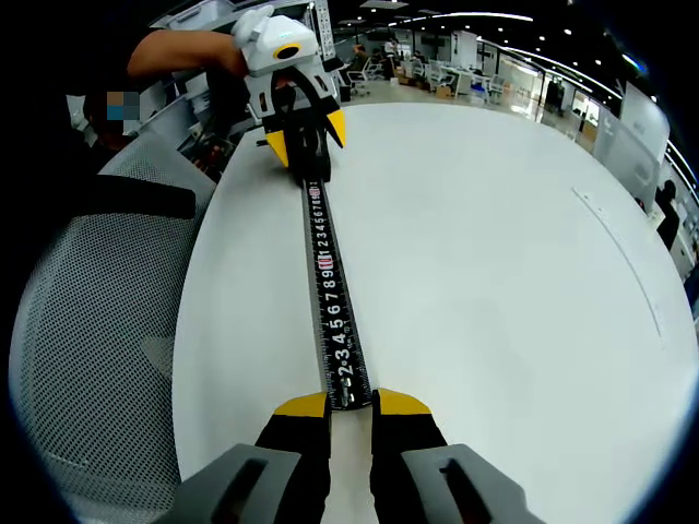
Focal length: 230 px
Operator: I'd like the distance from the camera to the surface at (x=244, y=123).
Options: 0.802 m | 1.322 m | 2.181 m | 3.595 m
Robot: 0.802 m
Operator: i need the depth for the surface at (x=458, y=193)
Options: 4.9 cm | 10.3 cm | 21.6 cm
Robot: 21.6 cm
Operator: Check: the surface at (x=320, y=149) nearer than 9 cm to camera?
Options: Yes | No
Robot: No
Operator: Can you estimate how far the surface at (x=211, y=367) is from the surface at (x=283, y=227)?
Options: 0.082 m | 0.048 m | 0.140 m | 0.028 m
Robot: 0.140 m
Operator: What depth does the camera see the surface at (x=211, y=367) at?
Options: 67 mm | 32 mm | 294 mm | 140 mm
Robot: 140 mm
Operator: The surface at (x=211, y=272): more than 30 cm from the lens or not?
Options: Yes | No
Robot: No
